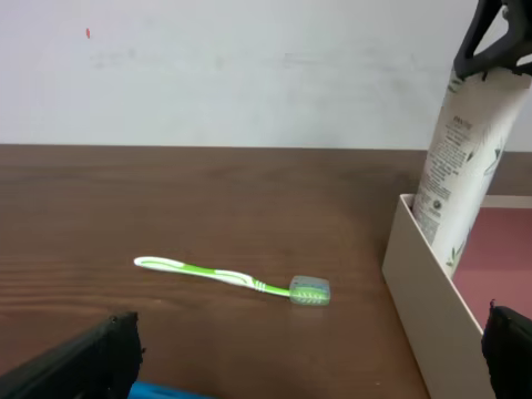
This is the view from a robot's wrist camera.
**What about the white tube at x=469, y=166, within 10 centimetres of the jaw tips?**
no

